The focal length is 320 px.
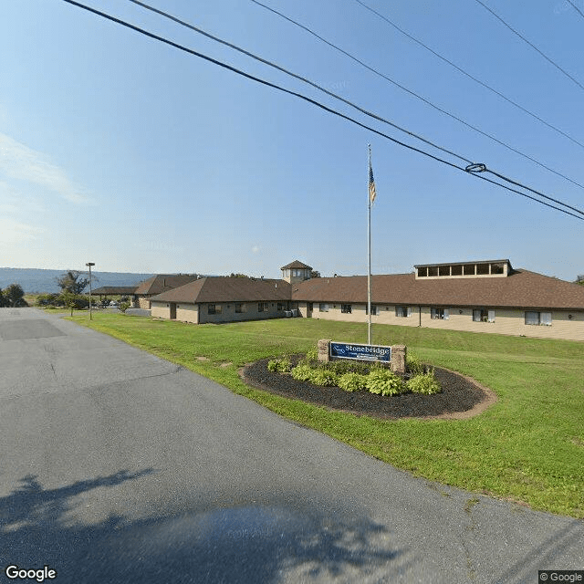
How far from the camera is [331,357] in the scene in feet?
45.0

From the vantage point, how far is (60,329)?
91.1 feet

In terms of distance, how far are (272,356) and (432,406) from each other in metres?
8.67

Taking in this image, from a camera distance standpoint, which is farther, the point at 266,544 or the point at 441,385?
the point at 441,385

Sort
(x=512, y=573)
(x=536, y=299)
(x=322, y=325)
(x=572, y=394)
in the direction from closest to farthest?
(x=512, y=573) < (x=572, y=394) < (x=536, y=299) < (x=322, y=325)

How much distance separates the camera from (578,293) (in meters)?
26.6

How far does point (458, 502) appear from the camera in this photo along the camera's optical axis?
16.7 ft

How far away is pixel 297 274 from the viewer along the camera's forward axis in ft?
179

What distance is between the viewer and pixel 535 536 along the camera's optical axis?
436cm

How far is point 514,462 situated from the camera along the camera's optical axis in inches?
248

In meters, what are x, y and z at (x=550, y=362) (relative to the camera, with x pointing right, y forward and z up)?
(13.16, 16.30, -3.60)

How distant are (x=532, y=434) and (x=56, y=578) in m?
9.23

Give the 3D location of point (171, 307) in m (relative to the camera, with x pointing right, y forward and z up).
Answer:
(-15.09, 39.97, -1.88)

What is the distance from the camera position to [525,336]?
27797 millimetres

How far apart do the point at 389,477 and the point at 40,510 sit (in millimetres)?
5661

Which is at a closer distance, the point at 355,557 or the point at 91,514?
the point at 355,557

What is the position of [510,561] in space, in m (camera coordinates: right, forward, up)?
(2.71, 3.97, -3.34)

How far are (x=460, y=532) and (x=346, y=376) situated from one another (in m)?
7.03

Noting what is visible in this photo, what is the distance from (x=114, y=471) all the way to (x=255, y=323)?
31.3 meters

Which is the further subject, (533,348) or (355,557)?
(533,348)

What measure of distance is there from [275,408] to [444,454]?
4562 millimetres

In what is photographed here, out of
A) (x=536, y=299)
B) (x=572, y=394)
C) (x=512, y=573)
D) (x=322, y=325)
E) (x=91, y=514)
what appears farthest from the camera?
(x=322, y=325)

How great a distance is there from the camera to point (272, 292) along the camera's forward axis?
4541 cm
